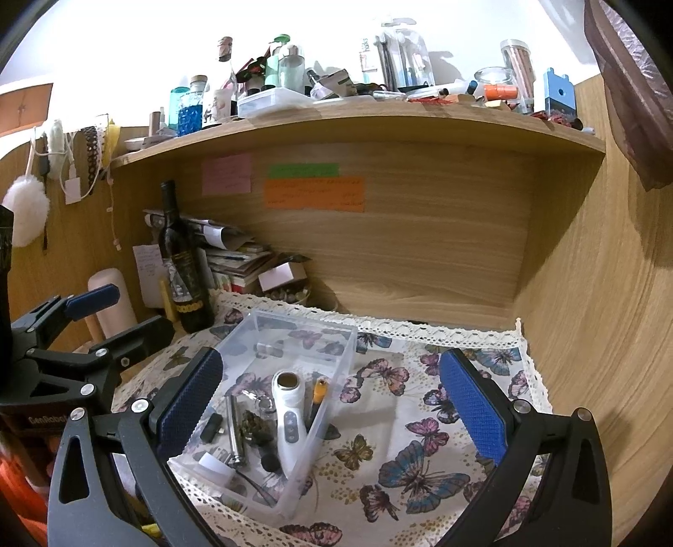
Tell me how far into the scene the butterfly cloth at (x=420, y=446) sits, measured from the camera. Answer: 9.5 in
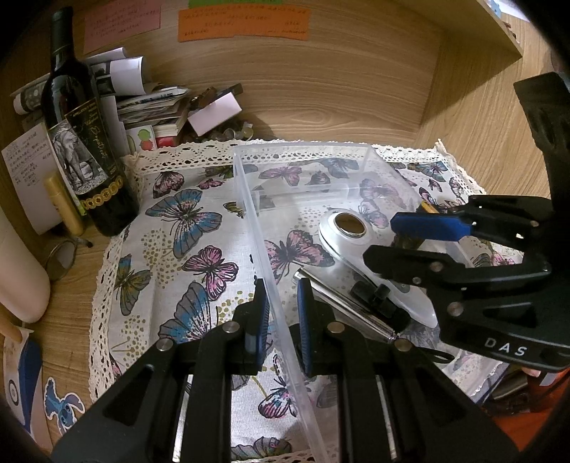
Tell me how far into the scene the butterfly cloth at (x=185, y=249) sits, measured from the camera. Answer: 7.9 in
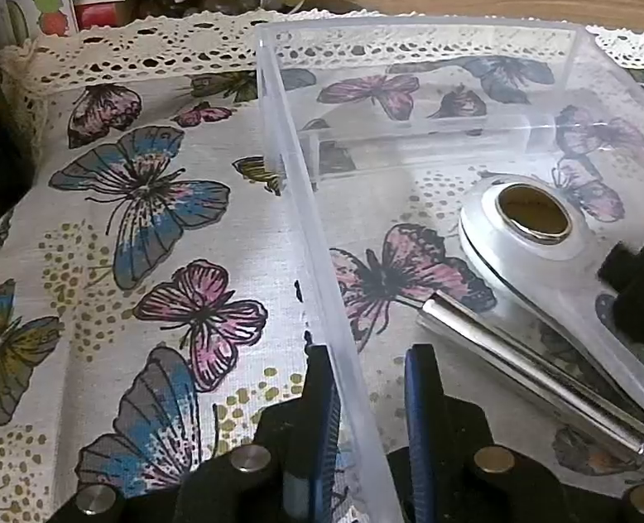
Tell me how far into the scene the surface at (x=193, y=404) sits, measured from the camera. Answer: 6.7 in
